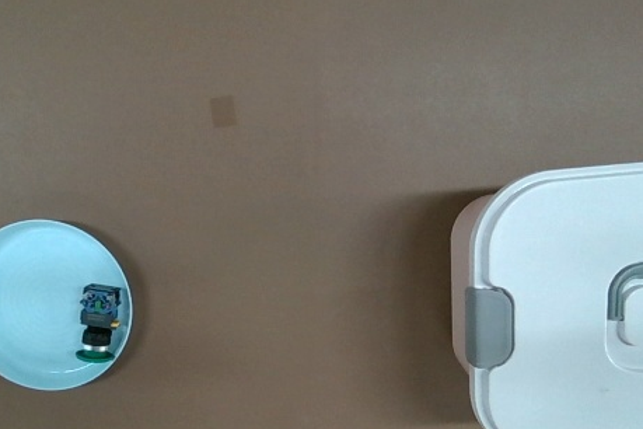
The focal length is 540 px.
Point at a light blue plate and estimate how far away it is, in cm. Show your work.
Position in the image: (24, 278)
Edge pixels: (45, 220), (45, 389)
Span in pixels = 389 - 220 = 169 px
Physical span: about 18.1 cm
Depth = focal length * physical span / span in pixels = 540 * 18.1 / 169 = 57.8 cm
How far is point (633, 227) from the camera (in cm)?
41.6
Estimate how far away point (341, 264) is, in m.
0.577
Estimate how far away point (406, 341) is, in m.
0.591
